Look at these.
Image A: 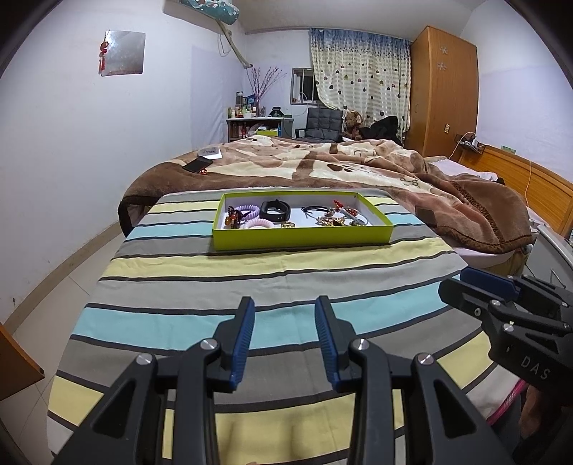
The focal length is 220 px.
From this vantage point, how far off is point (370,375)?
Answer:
About 6.0 centimetres from the camera.
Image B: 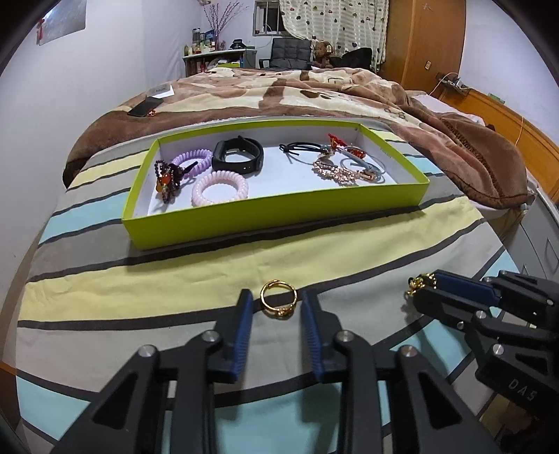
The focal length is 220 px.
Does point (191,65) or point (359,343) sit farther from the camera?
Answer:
I'd go with point (191,65).
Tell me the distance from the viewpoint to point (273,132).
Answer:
Looks like 24.7 centimetres.
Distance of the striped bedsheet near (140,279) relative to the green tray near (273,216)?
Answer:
That's roughly 10.7 centimetres.
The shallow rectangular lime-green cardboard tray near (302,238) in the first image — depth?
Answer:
The camera is 30.9 centimetres from the shallow rectangular lime-green cardboard tray near (302,238) in the first image.
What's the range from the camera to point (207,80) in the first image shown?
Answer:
I'd say 174.2 centimetres.
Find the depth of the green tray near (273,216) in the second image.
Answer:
Roughly 15.2 centimetres.
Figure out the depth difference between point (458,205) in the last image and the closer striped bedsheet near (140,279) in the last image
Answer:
Point (458,205) in the last image is 7.9 centimetres farther back.
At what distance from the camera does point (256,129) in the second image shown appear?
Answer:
Around 24.0 centimetres.
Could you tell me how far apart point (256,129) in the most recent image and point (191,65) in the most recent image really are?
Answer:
approx 252.1 centimetres
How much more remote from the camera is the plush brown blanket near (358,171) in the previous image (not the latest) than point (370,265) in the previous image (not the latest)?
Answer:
Close to 62.6 centimetres.
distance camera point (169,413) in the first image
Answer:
Roughly 11.2 centimetres from the viewpoint.
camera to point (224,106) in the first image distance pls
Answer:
Estimated at 218.6 centimetres.
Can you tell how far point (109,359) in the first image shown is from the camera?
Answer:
Roughly 13.9 centimetres from the viewpoint.
